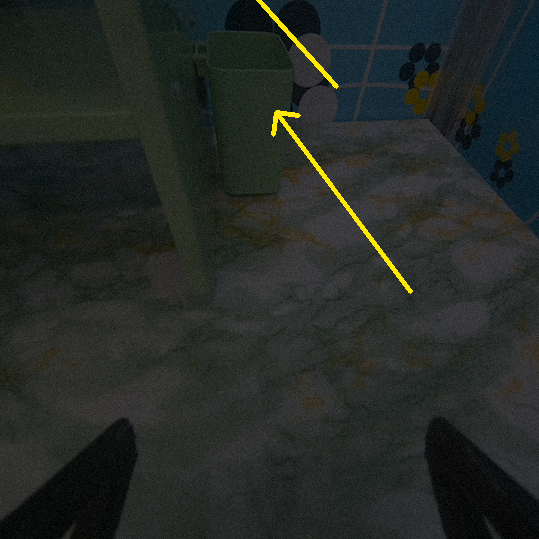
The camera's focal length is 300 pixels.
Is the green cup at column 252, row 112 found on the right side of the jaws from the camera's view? no
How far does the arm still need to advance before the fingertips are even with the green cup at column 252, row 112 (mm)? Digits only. 181
